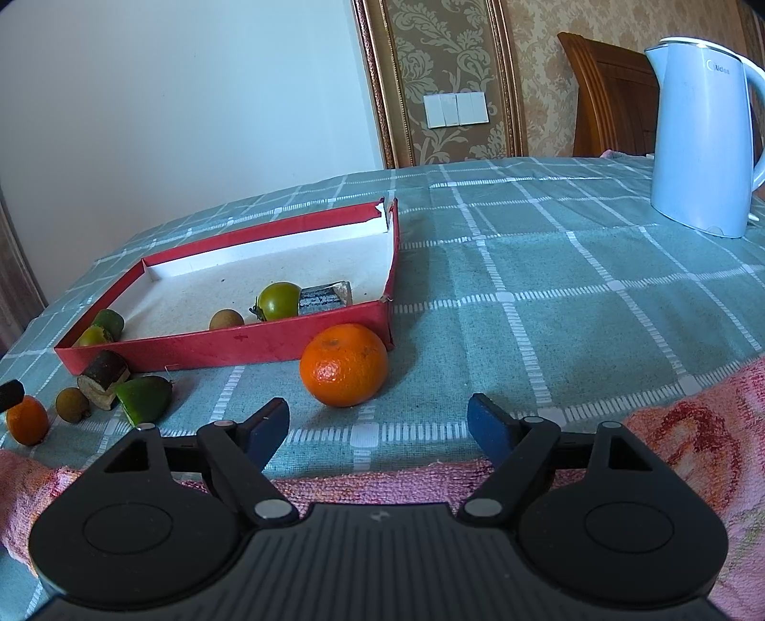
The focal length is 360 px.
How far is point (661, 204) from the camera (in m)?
0.322
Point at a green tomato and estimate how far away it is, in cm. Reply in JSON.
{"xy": [277, 300], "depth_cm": 23.2}
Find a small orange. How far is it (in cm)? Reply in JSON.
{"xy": [344, 365], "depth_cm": 16.7}
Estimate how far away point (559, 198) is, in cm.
39.4
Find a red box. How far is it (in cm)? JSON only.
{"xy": [173, 290], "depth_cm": 35.0}
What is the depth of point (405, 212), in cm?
41.8
